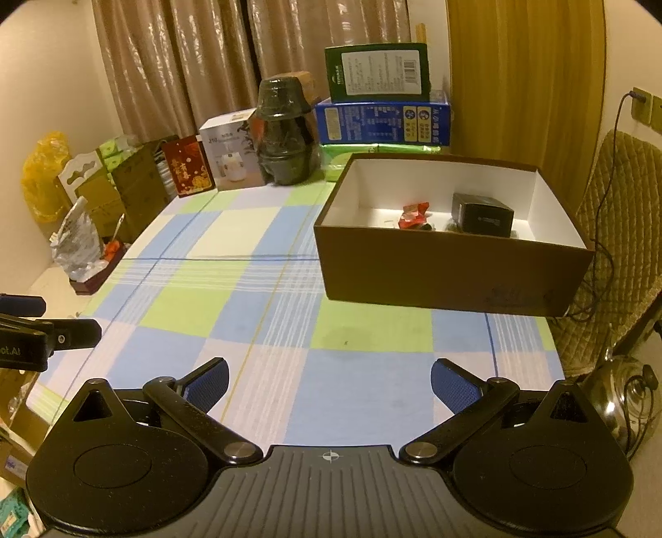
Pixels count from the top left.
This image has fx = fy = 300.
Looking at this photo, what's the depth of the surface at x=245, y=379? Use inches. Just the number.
13.5
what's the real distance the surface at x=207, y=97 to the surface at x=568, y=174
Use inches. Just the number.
68.3
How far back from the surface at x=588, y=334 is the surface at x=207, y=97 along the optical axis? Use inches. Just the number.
30.3
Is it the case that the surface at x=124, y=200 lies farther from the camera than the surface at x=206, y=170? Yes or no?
yes
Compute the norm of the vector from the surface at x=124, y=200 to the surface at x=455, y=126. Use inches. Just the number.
51.1
